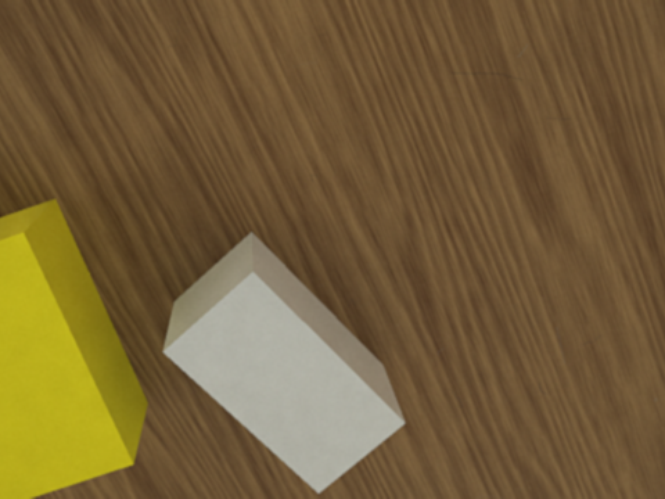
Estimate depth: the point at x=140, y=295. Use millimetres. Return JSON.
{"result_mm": 234}
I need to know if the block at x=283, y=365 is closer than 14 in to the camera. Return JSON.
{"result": true}
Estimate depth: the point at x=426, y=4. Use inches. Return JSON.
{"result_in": 9}
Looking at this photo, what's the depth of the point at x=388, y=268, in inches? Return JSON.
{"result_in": 9}
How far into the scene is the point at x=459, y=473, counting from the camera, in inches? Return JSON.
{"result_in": 10}
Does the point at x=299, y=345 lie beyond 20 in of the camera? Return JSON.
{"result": false}
